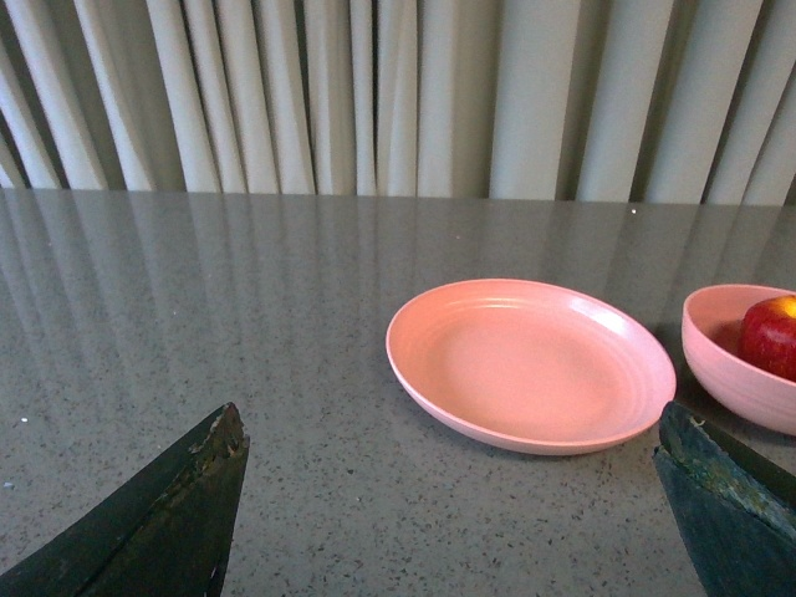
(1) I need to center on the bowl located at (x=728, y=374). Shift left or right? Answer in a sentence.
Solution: Relative to my fingers, the bowl located at (x=728, y=374) is on my right.
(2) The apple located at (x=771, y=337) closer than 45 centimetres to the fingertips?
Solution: Yep.
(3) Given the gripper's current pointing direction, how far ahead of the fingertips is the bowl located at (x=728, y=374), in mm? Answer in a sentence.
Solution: Along the gripper's pointing direction, the bowl located at (x=728, y=374) lies ahead of the fingertips by 152 millimetres.
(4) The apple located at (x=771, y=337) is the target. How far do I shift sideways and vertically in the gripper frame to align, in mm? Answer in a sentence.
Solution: Aligning the claw with the apple located at (x=771, y=337) in gripper coordinates takes 230 millimetres right and 105 millimetres down.
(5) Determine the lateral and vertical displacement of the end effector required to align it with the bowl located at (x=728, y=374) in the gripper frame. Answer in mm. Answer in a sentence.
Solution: The in-plane displacement from the gripper axis to the bowl located at (x=728, y=374) amounts to 186 millimetres right and 111 millimetres down.
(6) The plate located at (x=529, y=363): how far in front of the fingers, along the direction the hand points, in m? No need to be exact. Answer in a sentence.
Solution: Moving straight along its axis, the tool tip reaches the level of the plate located at (x=529, y=363) after 0.22 metres.
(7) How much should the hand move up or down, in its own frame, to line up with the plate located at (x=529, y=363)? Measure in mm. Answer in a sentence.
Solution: For the arm to point straight at the plate located at (x=529, y=363), its up/down shift in the tool frame is 151 millimetres down.
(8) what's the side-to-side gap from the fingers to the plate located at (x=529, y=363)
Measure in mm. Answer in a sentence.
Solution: I need to move sideways to line up with the plate located at (x=529, y=363), and the move is 89 millimetres right.
